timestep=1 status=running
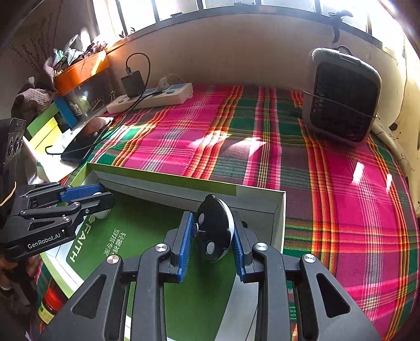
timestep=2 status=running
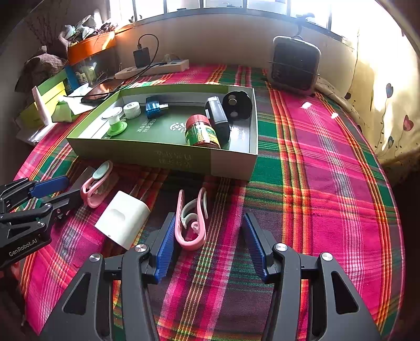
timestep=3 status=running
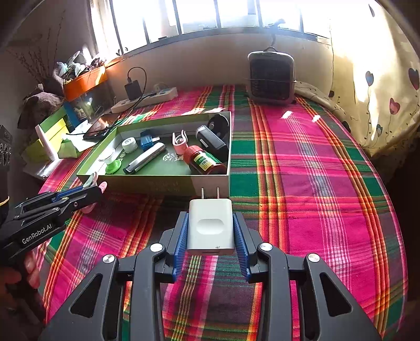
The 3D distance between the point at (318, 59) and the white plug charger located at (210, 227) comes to 61cm.
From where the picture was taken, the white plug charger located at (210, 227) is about 11cm away.
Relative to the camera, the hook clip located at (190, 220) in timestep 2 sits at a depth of 13cm.
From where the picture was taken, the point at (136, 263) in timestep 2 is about 6cm away.
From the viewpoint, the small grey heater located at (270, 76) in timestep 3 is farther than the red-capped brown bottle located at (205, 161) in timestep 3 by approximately 12cm.
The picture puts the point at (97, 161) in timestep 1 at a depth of 23cm.
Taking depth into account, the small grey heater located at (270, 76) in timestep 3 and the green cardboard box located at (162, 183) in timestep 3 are 33cm apart.
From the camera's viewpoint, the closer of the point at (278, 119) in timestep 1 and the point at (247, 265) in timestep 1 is the point at (247, 265) in timestep 1.
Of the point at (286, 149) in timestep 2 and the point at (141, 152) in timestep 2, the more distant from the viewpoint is the point at (286, 149) in timestep 2.
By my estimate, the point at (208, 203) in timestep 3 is 12cm from the camera.
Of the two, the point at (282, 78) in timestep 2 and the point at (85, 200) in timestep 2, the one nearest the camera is the point at (85, 200) in timestep 2.
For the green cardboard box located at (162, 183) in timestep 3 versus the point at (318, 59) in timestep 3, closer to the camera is the green cardboard box located at (162, 183) in timestep 3.
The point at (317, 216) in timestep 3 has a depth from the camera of 14cm.
